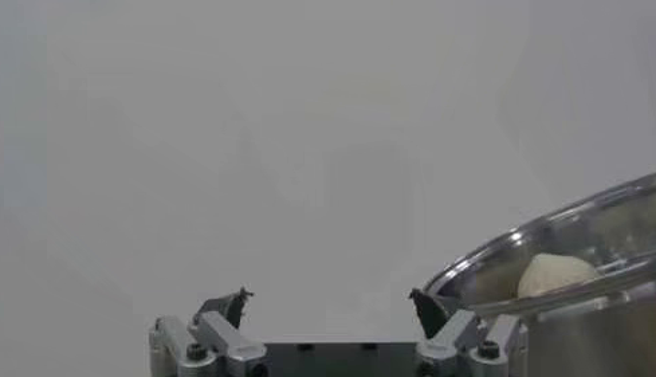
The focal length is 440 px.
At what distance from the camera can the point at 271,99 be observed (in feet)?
2.27

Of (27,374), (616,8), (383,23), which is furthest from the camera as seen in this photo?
(616,8)

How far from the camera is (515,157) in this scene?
2.429 feet

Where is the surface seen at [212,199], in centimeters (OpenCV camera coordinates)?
(-17.4, 1.6, 65.8)

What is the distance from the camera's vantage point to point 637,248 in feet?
1.51

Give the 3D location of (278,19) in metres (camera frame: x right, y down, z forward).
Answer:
(-0.080, -0.270, 0.708)

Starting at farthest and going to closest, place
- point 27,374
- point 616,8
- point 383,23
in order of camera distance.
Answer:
1. point 616,8
2. point 383,23
3. point 27,374

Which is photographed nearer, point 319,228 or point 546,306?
point 546,306

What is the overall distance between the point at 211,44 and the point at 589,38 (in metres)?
0.66

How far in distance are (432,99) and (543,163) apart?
0.700 feet

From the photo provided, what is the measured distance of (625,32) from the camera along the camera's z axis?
81.6 centimetres

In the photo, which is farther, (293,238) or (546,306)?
(293,238)

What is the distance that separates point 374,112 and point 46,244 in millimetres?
532

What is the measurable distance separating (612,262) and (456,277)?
162mm

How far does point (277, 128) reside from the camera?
686mm

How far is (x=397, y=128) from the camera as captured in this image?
71.6 cm

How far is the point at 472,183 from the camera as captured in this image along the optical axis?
722 millimetres

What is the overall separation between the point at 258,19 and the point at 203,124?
19.1cm

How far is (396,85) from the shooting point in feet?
2.38

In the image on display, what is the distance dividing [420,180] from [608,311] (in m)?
0.47

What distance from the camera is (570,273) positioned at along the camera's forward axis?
42.0cm

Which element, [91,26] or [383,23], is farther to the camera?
[383,23]

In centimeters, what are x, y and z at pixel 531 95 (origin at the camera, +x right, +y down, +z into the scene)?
(34.3, -15.6, 76.3)
